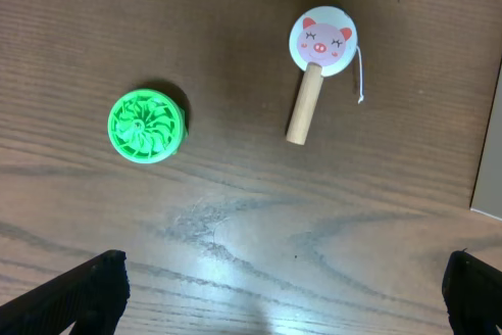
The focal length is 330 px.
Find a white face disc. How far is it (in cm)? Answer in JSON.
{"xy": [322, 43], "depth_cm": 23.9}
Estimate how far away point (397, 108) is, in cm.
26.4
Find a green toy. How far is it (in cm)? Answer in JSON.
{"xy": [148, 132], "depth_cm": 22.8}
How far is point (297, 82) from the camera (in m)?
0.258
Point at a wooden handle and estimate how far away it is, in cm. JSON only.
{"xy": [311, 83], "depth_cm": 24.0}
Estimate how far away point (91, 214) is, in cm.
25.4
